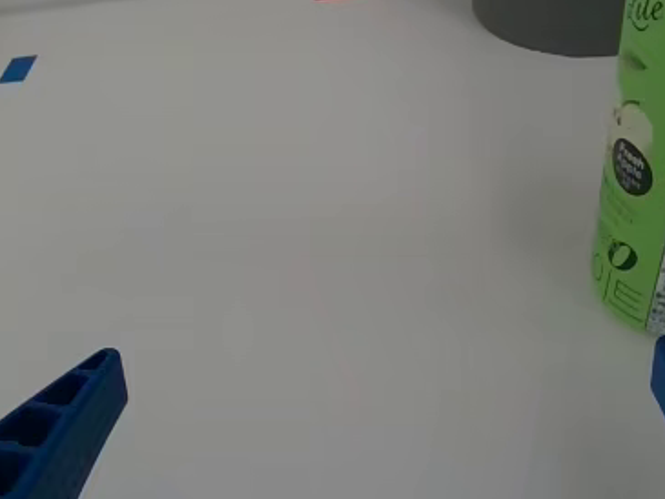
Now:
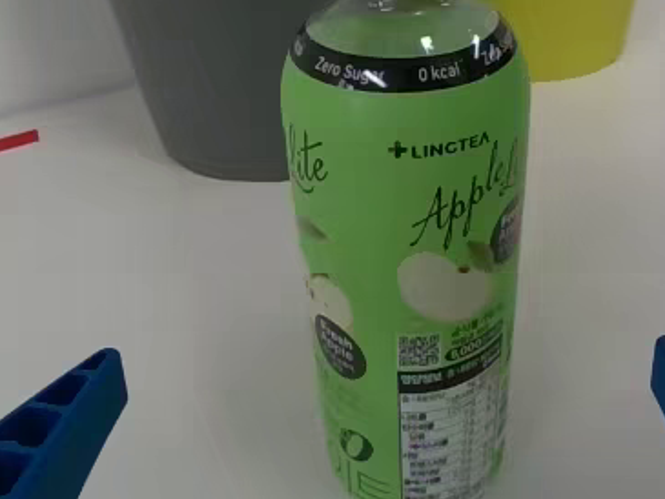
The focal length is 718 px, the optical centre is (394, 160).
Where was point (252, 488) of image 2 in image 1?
[523, 278]
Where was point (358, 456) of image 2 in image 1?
[621, 265]
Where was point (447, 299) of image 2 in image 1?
out of view
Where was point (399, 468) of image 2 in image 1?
[655, 281]
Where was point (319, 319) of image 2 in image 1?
[619, 142]
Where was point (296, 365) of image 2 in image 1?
[570, 201]
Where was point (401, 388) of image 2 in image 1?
out of view
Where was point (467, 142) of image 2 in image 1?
out of view
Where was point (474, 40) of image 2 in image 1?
out of view
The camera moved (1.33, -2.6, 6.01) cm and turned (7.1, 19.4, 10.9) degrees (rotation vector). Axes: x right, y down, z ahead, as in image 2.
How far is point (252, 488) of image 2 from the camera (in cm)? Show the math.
In image 1: (523, 278)
Lens distortion: small
Corrected for the turn = (523, 278) rotated by (-7.1, -19.4, -10.9) degrees = (308, 367)
Disparity in y = 367 - 488 = -121 px
Pixels from centre = 367 - 160 = 207 px
Depth = (focal length × move down - pixels from centre × move ahead) / disparity = (718 × (-2.6) - 207 × 6.01) / (-121) = (-1866.8 - 1244.07) / (-121) = -3110.87 / (-121) = 25.7 cm
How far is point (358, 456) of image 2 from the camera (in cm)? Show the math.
In image 1: (621, 265)
Lens distortion: small
Corrected for the turn = (621, 265) rotated by (-7.1, -19.4, -10.9) degrees = (398, 329)
Disparity in y = 329 - 456 = -127 px
Pixels from centre = 329 - 160 = 169 px
Depth = (focal length × move down - pixels from centre × move ahead) / disparity = (718 × (-2.6) - 169 × 6.01) / (-127) = (-1866.8 - 1015.69) / (-127) = -2882.49 / (-127) = 22.7 cm
